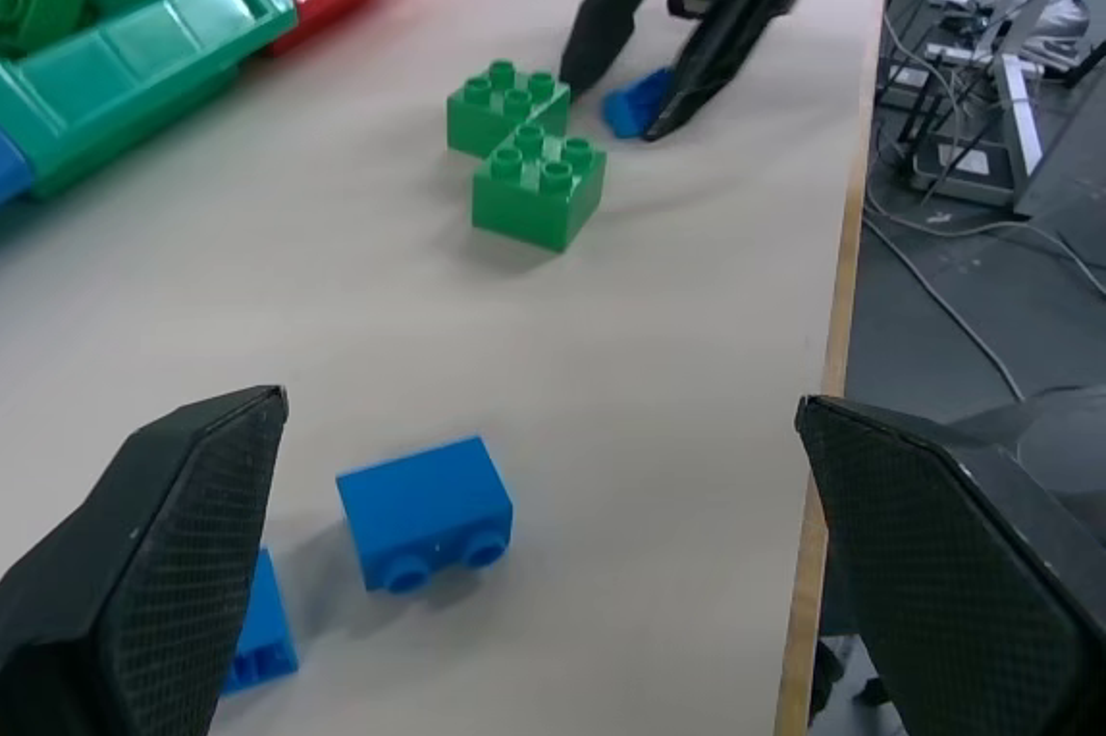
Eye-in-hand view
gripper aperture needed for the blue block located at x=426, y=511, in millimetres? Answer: 31
